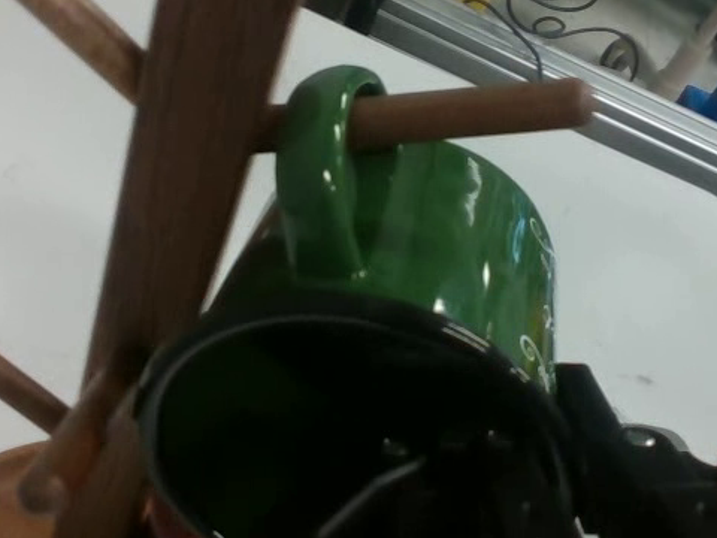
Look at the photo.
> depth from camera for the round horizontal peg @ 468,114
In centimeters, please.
16.6 cm
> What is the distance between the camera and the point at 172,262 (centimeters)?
19.2 cm
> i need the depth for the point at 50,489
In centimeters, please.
15.7 cm
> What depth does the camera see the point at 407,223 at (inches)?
6.1 in
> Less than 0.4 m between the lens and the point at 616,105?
No
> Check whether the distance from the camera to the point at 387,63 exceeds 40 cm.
Yes
